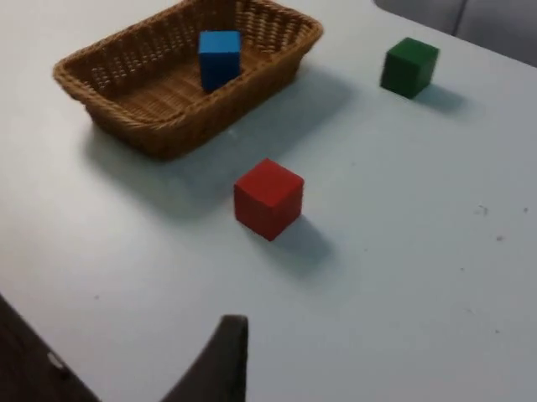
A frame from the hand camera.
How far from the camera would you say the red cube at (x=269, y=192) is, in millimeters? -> 468
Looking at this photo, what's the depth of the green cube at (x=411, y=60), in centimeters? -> 62.8
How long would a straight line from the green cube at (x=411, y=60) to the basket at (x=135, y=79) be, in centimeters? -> 34.8
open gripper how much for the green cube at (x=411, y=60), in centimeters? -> 6.5
